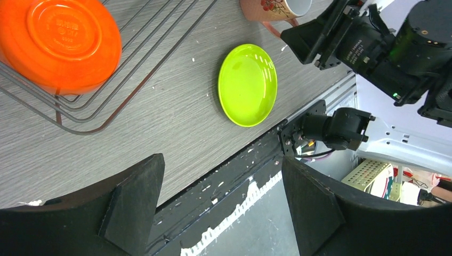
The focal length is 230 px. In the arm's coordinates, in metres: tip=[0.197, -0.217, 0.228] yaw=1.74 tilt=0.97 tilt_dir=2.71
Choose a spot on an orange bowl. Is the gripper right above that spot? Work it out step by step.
Orange bowl: at (60, 40)
Where the gripper would land: (124, 126)
Gap right in the image ≈ -0.070 m
Gap up in the image ≈ 0.087 m
Image right, in the arm's axes = (cos(yaw), sin(yaw)) = (cos(1.74), sin(1.74)) = (-0.168, 0.986)
Image up, in the arm's axes = (-sin(yaw), cos(yaw)) = (-0.986, -0.168)
Move = gap right × image right + gap up × image up = -0.070 × (-0.168, 0.986) + 0.087 × (-0.986, -0.168) = (-0.074, -0.084) m
New position = tip + move = (0.197, -0.217) + (-0.074, -0.084) = (0.123, -0.301) m
Distance to move = √((-0.074)² + (-0.084)²) = 0.112 m
Lined up (within 0.02 m)? 0.112 ≥ 0.02, so no
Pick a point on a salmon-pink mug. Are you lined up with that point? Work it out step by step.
Salmon-pink mug: at (264, 10)
Where the gripper would land: (124, 126)
Gap right in the image ≈ 0.205 m
Gap up in the image ≈ 0.179 m
Image right, in the arm's axes = (cos(yaw), sin(yaw)) = (cos(1.74), sin(1.74)) = (-0.168, 0.986)
Image up, in the arm's axes = (-sin(yaw), cos(yaw)) = (-0.986, -0.168)
Move = gap right × image right + gap up × image up = 0.205 × (-0.168, 0.986) + 0.179 × (-0.986, -0.168) = (-0.211, 0.172) m
New position = tip + move = (0.197, -0.217) + (-0.211, 0.172) = (-0.014, -0.045) m
Distance to move = √((-0.211)² + 0.172²) = 0.272 m
Lined up (within 0.02 m)? 0.272 ≥ 0.02, so no
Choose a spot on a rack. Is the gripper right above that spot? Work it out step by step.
Rack: at (72, 106)
Where the gripper would land: (124, 126)
Gap right in the image ≈ -0.057 m
Gap up in the image ≈ 0.028 m
Image right, in the arm's axes = (cos(yaw), sin(yaw)) = (cos(1.74), sin(1.74)) = (-0.168, 0.986)
Image up, in the arm's axes = (-sin(yaw), cos(yaw)) = (-0.986, -0.168)
Move = gap right × image right + gap up × image up = -0.057 × (-0.168, 0.986) + 0.028 × (-0.986, -0.168) = (-0.018, -0.061) m
New position = tip + move = (0.197, -0.217) + (-0.018, -0.061) = (0.179, -0.278) m
Distance to move = √((-0.018)² + (-0.061)²) = 0.064 m
Lined up (within 0.02 m)? 0.064 ≥ 0.02, so no
